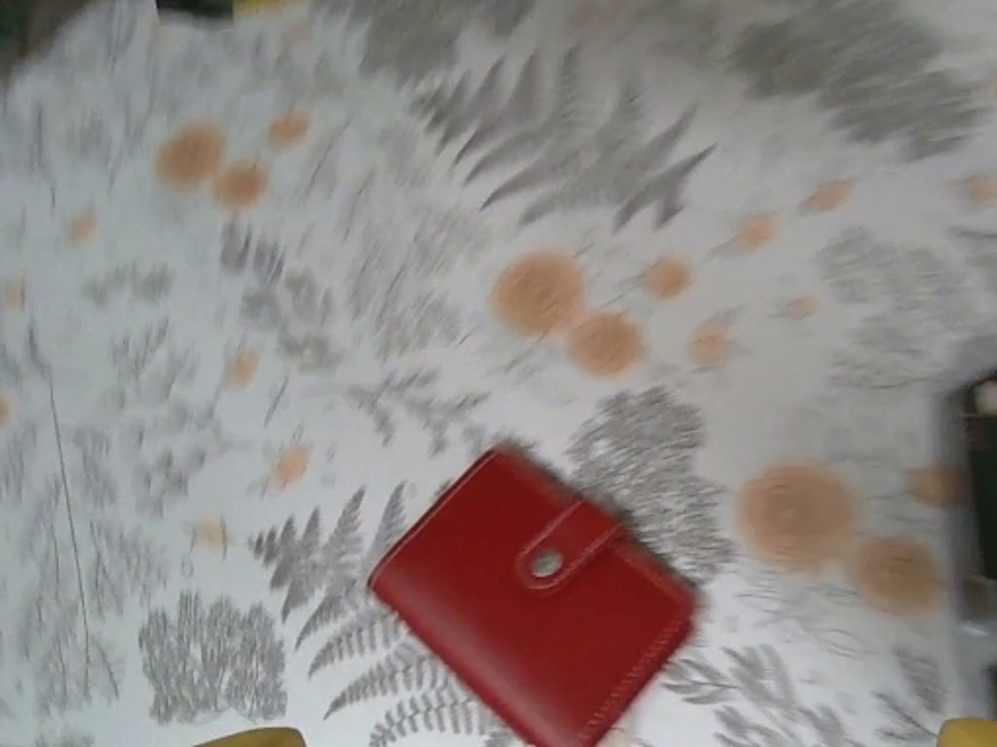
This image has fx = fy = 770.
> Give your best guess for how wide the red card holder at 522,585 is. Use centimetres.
About 10.5 centimetres, judging by the image.
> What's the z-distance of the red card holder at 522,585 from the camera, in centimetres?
Depth: 27.8 centimetres.
